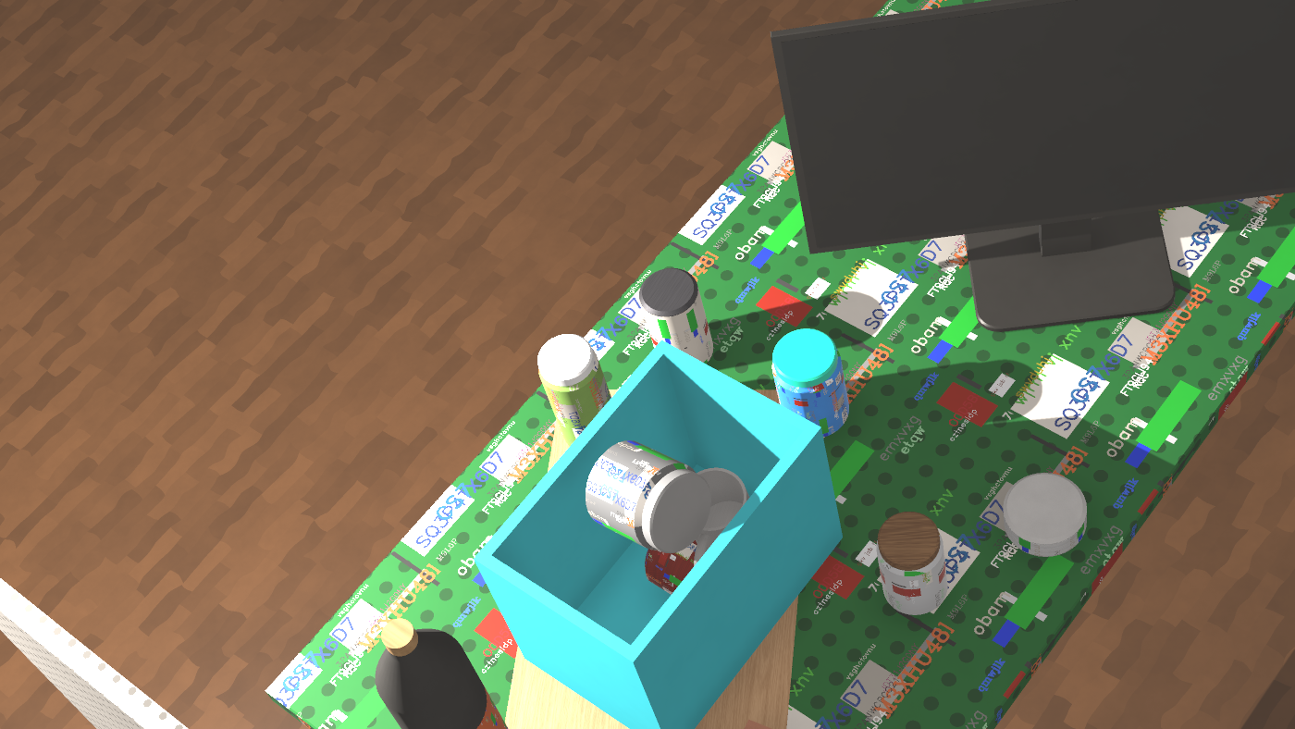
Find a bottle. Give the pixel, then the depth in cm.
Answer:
[431,681], 181.8 cm

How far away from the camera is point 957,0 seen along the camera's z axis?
252.4cm

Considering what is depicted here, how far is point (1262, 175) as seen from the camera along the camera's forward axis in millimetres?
2142

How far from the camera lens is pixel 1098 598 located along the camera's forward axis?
3049 mm

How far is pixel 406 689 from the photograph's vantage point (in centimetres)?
181.8

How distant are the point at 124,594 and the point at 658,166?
4.003 feet

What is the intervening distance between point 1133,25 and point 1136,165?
0.215m

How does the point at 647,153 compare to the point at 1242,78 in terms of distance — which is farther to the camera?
the point at 647,153

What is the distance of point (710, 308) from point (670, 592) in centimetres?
39.8

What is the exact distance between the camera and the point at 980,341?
223.0 cm

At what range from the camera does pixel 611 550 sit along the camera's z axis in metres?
2.129

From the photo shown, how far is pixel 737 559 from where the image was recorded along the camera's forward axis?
6.307 ft

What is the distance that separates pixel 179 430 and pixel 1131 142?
6.574ft

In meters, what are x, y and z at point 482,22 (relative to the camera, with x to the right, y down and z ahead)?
(-0.330, -0.682, 3.983)

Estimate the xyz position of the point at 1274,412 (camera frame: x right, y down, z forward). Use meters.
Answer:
(0.997, 0.076, 3.176)

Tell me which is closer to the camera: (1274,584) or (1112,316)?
(1112,316)

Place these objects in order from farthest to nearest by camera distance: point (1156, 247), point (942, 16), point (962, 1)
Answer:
point (962, 1), point (1156, 247), point (942, 16)

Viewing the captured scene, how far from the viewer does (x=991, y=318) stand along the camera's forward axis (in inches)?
87.88
